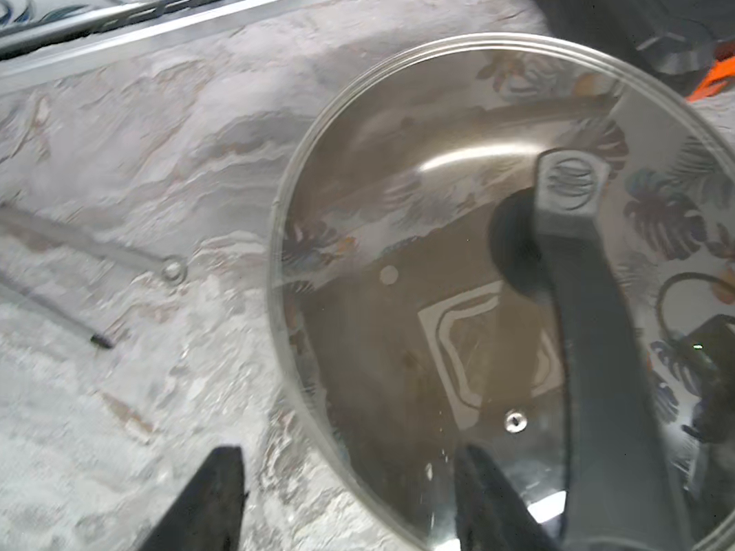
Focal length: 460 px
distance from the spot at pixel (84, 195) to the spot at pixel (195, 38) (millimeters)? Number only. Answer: 173
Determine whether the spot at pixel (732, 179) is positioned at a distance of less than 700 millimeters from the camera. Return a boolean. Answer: True
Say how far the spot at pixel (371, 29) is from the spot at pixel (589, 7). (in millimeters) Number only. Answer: 190
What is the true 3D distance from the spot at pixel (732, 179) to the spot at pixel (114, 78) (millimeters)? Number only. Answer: 487
